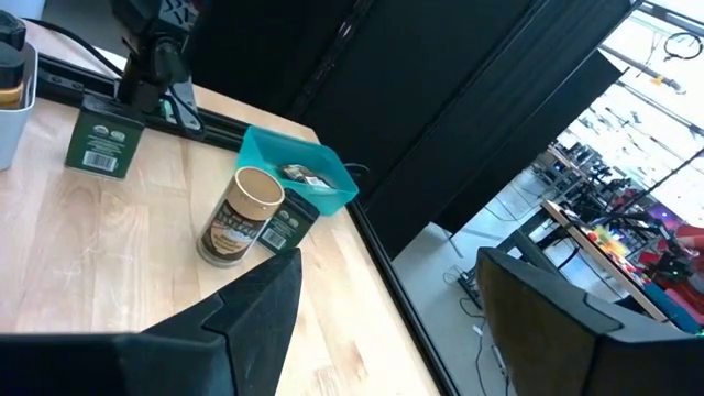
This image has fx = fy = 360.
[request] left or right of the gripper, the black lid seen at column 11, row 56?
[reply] left
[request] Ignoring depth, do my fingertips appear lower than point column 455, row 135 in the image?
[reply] yes
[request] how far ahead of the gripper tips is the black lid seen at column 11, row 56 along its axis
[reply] approx. 0.221 m
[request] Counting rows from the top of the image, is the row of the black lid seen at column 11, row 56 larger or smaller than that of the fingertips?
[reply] smaller
